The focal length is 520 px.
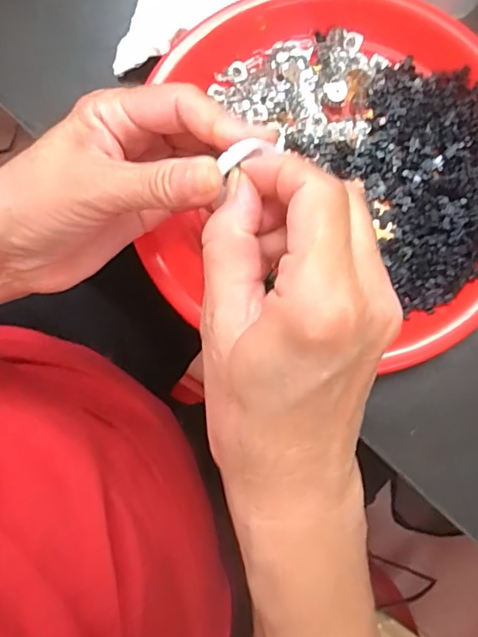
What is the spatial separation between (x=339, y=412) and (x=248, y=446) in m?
0.032

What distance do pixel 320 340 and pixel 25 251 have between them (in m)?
0.133

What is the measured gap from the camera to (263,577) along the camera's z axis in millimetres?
200

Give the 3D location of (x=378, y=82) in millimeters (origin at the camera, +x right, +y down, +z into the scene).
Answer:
(87, -148, 296)

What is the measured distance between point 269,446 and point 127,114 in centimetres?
14.5

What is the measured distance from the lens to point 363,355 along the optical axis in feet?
0.555

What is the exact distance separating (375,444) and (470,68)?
0.226 m

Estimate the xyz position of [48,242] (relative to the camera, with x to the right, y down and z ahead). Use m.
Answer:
(-0.075, -0.034, 0.221)

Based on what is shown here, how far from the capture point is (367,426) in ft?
0.968

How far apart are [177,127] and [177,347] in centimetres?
34.8

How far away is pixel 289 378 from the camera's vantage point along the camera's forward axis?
0.169 m

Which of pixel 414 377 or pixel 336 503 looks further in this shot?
pixel 414 377

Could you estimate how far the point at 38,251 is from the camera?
22.5cm

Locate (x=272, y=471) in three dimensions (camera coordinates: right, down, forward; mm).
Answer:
(13, 48, 187)

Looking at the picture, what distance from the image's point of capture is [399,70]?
29.6cm

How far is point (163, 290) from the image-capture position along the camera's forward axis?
298 mm

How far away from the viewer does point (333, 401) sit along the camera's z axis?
176mm

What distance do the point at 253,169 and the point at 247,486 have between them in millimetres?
113

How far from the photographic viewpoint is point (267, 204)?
8.02 inches
